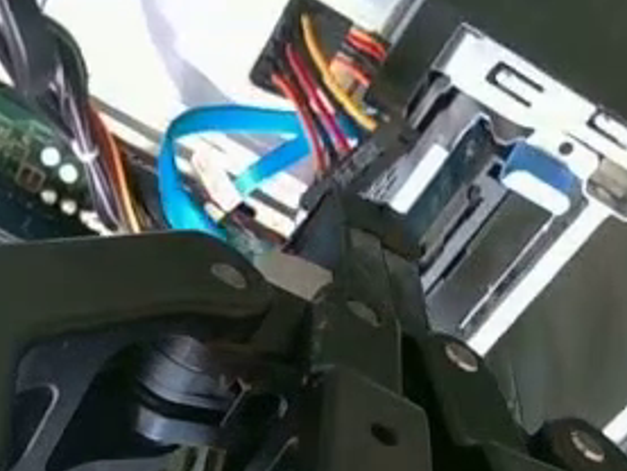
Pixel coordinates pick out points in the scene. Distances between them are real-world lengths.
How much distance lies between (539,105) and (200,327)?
0.355 feet

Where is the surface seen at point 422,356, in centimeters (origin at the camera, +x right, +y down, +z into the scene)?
(1.6, 1.8, 13.2)

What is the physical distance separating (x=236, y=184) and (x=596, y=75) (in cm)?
16.2

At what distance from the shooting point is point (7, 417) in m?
0.08

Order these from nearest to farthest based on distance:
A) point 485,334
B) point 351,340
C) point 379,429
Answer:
point 379,429
point 351,340
point 485,334

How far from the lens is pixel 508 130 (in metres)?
0.21

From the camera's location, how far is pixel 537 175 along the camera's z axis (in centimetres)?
20.6

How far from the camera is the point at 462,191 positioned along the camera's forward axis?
0.22 m

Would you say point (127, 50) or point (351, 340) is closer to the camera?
point (351, 340)

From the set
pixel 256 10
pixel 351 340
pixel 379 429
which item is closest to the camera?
pixel 379 429

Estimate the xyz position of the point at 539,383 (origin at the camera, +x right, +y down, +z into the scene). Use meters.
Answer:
(0.083, 0.055, 0.330)

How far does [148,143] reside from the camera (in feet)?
1.24

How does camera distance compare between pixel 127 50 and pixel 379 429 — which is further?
pixel 127 50

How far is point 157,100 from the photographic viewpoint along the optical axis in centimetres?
38.1

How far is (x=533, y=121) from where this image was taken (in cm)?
19.4

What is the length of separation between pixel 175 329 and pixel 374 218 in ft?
0.20

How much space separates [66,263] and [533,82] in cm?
11.9

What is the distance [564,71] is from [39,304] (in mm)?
125

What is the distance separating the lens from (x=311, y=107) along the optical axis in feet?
0.64

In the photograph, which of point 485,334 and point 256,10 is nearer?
point 485,334

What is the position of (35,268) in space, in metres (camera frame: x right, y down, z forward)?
(-0.031, 0.004, 0.098)

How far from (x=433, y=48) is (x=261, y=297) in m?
0.09

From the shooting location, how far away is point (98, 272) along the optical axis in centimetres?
10.4
